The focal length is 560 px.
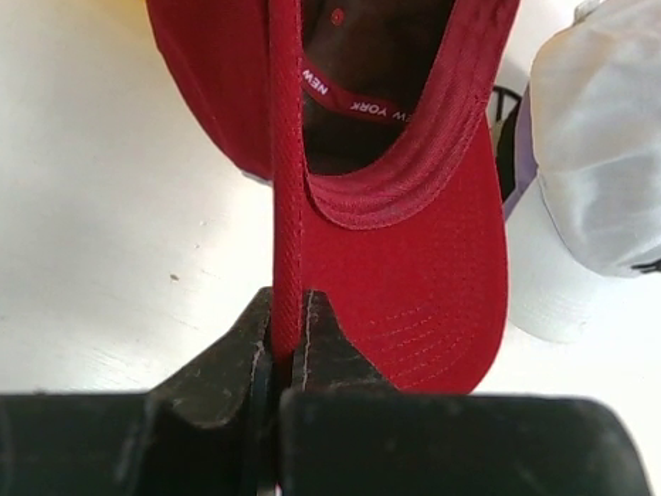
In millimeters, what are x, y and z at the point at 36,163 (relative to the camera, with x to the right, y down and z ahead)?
(-212, -61, 393)

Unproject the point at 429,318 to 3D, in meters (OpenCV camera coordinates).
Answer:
(0.038, 0.027, 0.219)

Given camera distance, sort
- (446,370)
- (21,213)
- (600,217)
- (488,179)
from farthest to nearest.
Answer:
1. (21,213)
2. (600,217)
3. (488,179)
4. (446,370)

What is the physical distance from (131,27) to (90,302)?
0.210 m

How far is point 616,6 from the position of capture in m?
0.351

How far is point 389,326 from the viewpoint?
8.23 inches

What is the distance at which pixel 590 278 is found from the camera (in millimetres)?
415

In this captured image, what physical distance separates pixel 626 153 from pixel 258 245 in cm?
27.3

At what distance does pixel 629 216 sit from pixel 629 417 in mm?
389

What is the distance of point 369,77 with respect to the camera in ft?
0.847

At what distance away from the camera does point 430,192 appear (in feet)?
0.740

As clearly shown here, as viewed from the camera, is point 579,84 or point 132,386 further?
point 132,386

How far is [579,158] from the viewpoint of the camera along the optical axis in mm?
348

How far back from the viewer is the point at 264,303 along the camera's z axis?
0.422 ft

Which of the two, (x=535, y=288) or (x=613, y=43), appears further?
(x=535, y=288)

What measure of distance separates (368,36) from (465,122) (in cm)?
6.5

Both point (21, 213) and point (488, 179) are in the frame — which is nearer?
point (488, 179)

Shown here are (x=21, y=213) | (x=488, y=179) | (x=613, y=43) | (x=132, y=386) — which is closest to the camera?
(x=488, y=179)

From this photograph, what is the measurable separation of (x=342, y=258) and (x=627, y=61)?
239 mm

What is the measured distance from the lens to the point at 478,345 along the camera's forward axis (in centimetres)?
22.6

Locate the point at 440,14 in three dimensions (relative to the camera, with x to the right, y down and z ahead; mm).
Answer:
(53, -113, 269)

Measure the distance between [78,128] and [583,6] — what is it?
1.173ft

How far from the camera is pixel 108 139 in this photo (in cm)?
41.2
